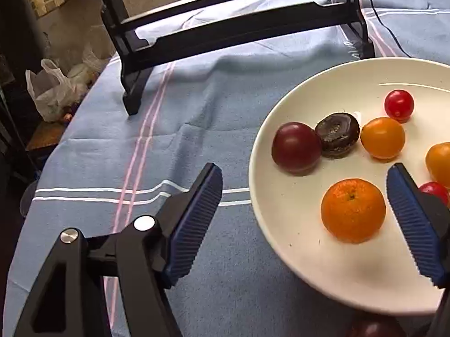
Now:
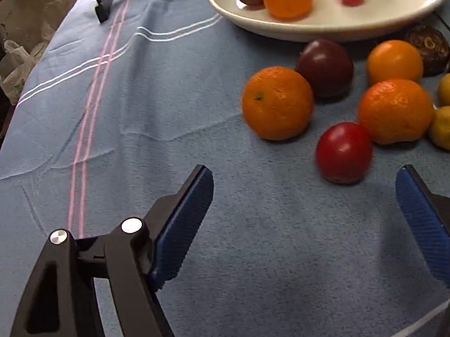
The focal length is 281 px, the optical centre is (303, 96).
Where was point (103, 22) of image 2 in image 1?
[132, 115]
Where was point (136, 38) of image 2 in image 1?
[160, 201]
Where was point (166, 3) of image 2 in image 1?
[201, 133]
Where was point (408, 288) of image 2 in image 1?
out of view
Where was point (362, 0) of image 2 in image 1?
hidden
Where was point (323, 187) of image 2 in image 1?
out of view
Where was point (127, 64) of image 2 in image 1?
hidden
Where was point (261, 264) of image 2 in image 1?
out of view
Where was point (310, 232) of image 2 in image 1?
out of view
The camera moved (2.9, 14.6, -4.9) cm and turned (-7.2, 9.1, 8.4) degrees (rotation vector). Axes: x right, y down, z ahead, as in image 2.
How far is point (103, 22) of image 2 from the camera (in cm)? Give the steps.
In image 1: (132, 115)
Lens distortion: too large to triangulate
Estimated depth ~ 34.0 cm
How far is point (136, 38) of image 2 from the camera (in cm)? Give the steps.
In image 1: (160, 201)
Lens distortion: too large to triangulate
Estimated depth ~ 24.9 cm
